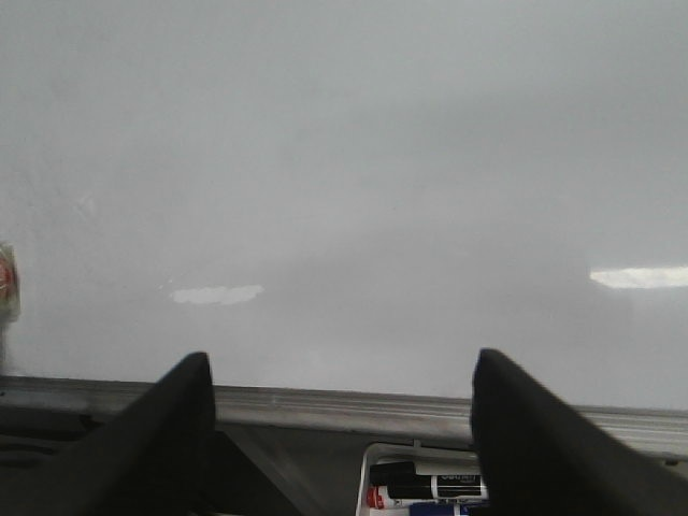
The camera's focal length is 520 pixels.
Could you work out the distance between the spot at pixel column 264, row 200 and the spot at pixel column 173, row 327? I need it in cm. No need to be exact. 10cm
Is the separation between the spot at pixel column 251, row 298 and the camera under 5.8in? no
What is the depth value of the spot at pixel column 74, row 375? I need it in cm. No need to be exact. 34cm
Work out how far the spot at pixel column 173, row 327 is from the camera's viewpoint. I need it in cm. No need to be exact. 31cm
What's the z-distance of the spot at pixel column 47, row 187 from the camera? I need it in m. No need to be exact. 0.33m
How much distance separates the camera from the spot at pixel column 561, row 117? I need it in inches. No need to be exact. 9in
